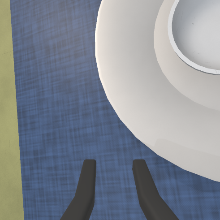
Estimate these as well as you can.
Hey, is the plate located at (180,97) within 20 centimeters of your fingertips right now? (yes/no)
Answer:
Yes.
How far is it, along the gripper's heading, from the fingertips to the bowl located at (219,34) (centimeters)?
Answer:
6.9 centimeters.
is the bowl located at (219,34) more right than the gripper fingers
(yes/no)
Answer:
Yes.
